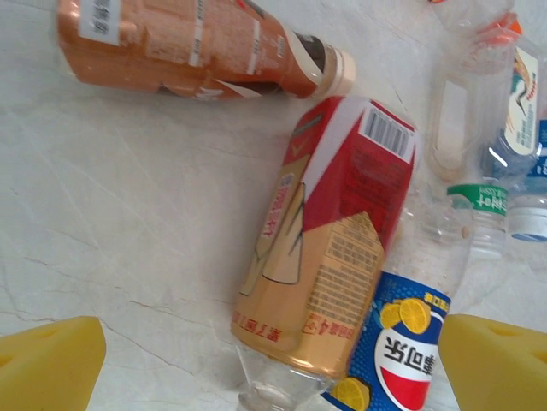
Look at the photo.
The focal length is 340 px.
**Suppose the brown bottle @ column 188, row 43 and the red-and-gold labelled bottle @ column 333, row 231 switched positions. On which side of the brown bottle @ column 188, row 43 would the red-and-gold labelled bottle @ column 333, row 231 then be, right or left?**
left

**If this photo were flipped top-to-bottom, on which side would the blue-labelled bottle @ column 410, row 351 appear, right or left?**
right

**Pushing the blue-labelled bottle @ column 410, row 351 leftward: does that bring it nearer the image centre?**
yes

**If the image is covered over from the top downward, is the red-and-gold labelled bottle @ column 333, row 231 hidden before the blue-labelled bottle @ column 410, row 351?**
yes

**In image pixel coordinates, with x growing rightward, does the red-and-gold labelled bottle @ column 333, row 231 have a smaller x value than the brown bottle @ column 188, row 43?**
no

